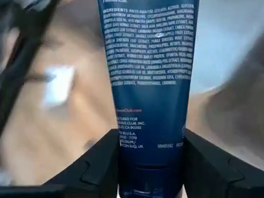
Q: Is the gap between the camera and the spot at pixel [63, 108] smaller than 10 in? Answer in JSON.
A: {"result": false}
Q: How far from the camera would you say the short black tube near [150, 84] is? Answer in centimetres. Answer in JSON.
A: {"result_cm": 8.4}
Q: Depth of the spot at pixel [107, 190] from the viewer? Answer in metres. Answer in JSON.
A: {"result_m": 0.067}
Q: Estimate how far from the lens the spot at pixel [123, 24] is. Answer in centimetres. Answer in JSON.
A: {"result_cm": 8.2}
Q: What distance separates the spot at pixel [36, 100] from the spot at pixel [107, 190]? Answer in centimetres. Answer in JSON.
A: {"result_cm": 48.1}
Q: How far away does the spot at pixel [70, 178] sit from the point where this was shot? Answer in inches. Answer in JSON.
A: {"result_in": 2.4}
